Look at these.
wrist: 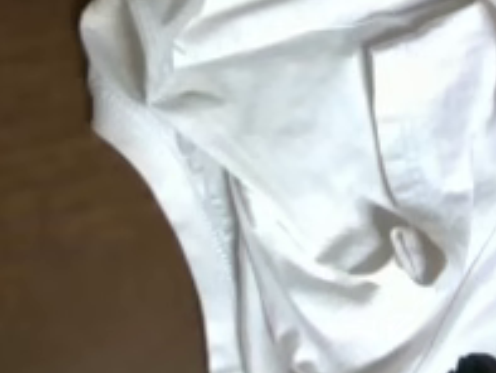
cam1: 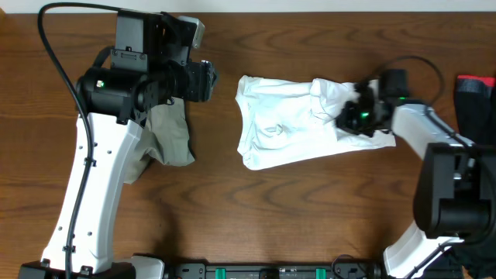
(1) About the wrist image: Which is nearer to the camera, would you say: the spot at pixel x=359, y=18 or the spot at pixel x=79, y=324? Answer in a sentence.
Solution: Of the spot at pixel x=359, y=18 and the spot at pixel x=79, y=324, the lower depth value goes to the spot at pixel x=79, y=324.
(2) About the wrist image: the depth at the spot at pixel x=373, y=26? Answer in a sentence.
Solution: The camera is separated from the spot at pixel x=373, y=26 by 44.0 centimeters.
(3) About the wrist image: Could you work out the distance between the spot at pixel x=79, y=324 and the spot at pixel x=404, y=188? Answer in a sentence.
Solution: Measured point to point, the spot at pixel x=79, y=324 and the spot at pixel x=404, y=188 are 17.2 centimeters apart.
